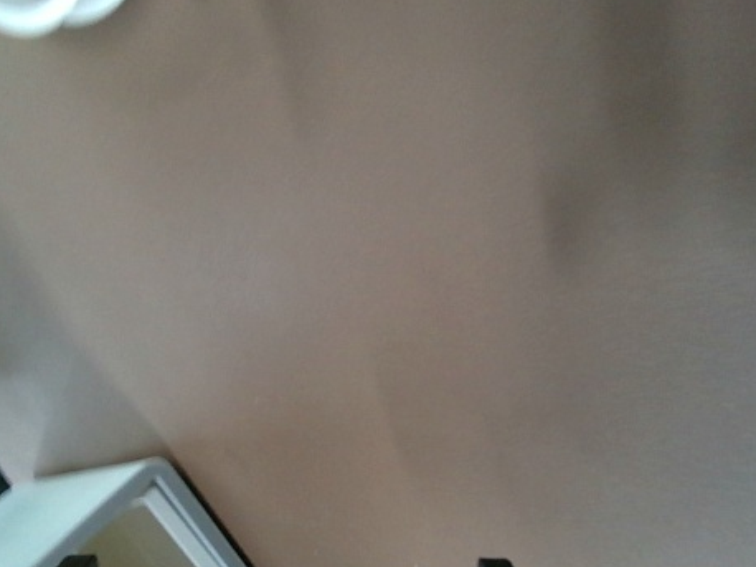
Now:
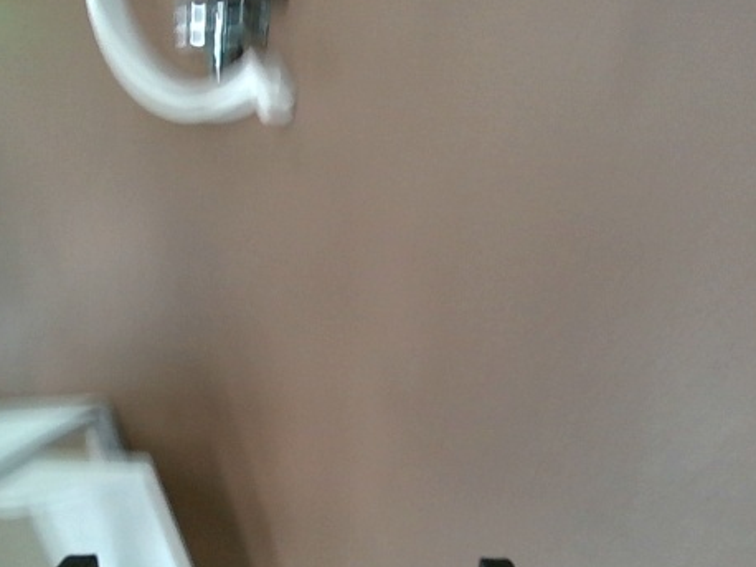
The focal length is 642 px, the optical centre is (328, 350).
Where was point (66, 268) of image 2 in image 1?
[67, 297]
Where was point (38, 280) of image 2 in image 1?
[51, 318]
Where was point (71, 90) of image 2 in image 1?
out of view
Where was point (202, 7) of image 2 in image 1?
out of view
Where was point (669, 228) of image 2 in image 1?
out of view
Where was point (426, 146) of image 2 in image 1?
out of view
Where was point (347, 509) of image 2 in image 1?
out of view
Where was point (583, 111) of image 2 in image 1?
out of view
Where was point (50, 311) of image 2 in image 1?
[77, 352]
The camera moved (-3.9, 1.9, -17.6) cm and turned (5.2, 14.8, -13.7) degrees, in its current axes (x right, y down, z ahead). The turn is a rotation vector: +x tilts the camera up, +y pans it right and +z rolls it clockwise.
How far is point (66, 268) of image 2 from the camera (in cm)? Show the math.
Same point in image 1: (67, 297)
Lens distortion: small
With the camera's turn undone = (67, 297) rotated by (-5.2, -14.8, 13.7) degrees = (-132, 261)
Shift in x = -132 - 66 = -198 px
Pixels from centre = -132 - 328 = -460 px
Depth = (focal length · move right - pixels from centre · move ahead) / shift = (642 · (-3.9) - (-460) · (-17.6)) / (-198) = (-2503.8 - 8096) / (-198) = -10599.8 / (-198) = 53.5 cm
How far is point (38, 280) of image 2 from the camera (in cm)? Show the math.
Same point in image 1: (51, 318)
Lens distortion: small
With the camera's turn undone = (51, 318) rotated by (-5.2, -14.8, 13.7) degrees = (-160, 279)
Shift in x = -160 - 38 = -198 px
Pixels from centre = -160 - 328 = -488 px
Depth = (focal length · move right - pixels from centre · move ahead) / shift = (642 · (-3.9) - (-488) · (-17.6)) / (-198) = (-2503.8 - 8588.8) / (-198) = -11092.6 / (-198) = 56.0 cm
